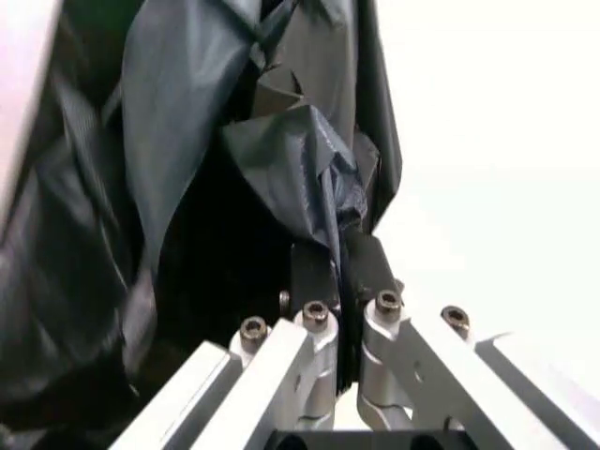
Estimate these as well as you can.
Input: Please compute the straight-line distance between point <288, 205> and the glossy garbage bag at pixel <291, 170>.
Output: approximately 10 mm
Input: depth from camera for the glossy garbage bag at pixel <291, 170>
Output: approximately 115 mm
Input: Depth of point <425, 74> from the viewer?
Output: approximately 287 mm
